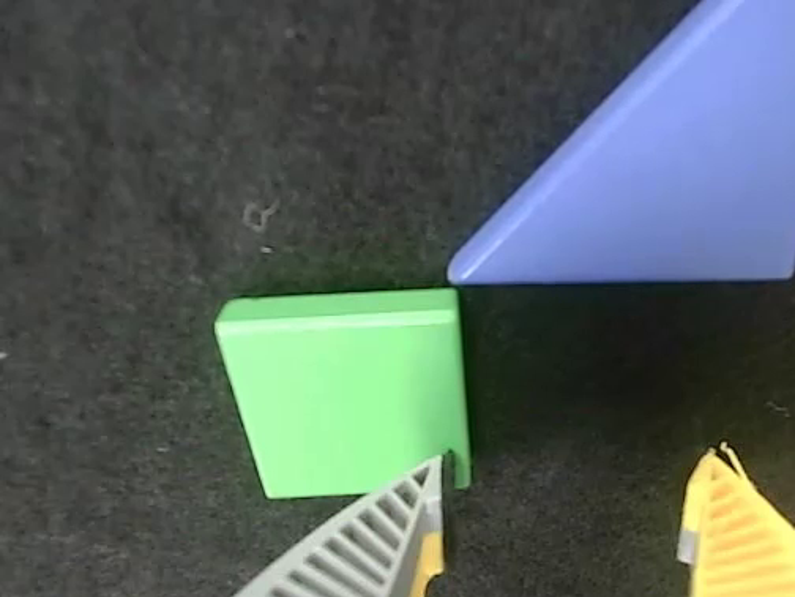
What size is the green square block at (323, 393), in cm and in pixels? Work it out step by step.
Actual size ≈ 3.5 cm
Opposite edges: (237, 400), (462, 384)
Size in the image = √((462 − 237)² + (400 − 384)²) = 226 px
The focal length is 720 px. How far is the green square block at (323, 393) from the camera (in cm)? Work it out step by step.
Depth = focal length × actual size ÷ size in the image = 720 × 3.5 ÷ 226 = 11.2 cm
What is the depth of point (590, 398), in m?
0.120
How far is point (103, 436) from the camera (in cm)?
12.8
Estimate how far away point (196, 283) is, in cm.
11.0
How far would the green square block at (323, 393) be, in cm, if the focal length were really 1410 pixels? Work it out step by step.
Depth = focal length × actual size ÷ size in the image = 1410 × 3.5 ÷ 226 = 21.8 cm
